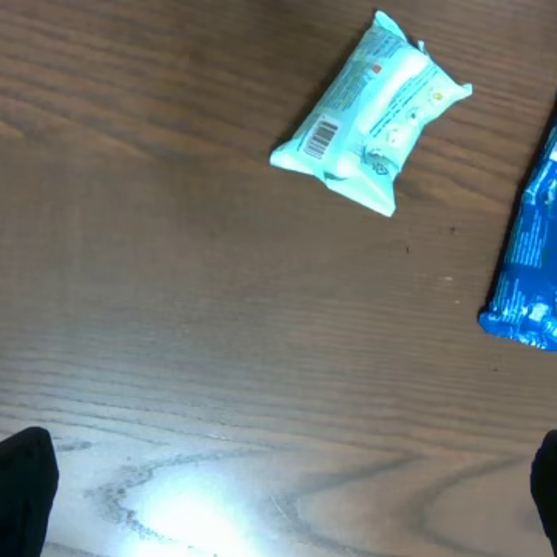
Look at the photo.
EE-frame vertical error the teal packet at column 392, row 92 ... Up 3.9 centimetres.
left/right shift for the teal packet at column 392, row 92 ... Right 6.3 centimetres.
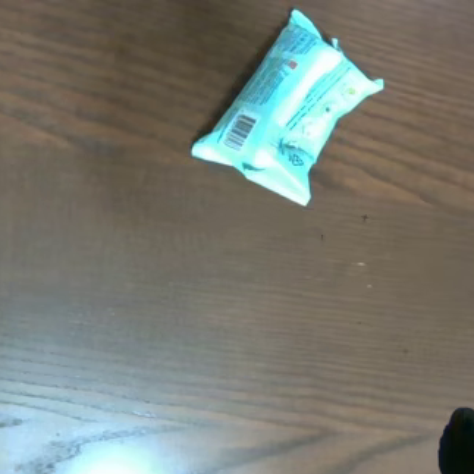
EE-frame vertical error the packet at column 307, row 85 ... Up 4.0 centimetres.
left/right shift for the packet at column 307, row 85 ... Right 6.4 centimetres.
